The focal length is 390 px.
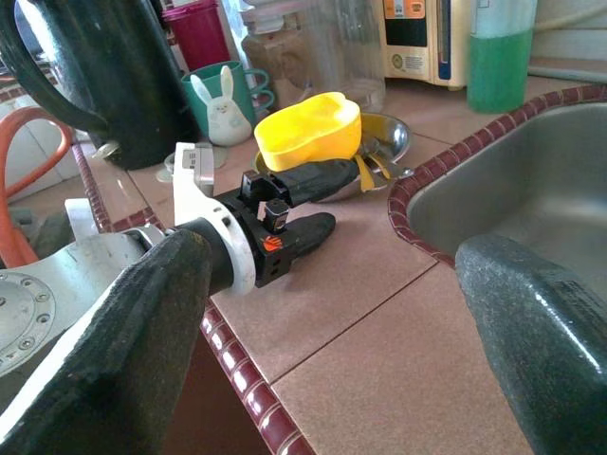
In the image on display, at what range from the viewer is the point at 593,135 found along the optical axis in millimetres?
415

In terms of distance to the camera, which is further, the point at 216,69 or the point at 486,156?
the point at 216,69

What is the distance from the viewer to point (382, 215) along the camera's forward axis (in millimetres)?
315

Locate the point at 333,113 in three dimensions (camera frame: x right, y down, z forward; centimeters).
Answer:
(3.2, -11.8, 41.1)

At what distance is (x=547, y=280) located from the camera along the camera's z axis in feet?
0.228

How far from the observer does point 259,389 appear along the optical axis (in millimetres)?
214

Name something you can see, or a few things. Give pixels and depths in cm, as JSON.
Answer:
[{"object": "yellow bowl", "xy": [308, 128], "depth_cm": 40.6}]

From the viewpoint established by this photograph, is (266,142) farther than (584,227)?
No

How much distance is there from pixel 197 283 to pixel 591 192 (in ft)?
1.687

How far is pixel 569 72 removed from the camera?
44.0 centimetres

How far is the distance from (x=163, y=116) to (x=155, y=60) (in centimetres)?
6.8

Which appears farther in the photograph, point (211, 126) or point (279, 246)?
point (211, 126)

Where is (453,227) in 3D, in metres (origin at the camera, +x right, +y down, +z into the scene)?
(0.160, 0.007, 0.401)

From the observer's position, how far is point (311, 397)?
0.664 feet

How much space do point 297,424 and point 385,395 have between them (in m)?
0.048

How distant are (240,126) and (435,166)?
0.835 feet

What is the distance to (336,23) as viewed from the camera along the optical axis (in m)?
0.427

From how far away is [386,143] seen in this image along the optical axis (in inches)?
14.62
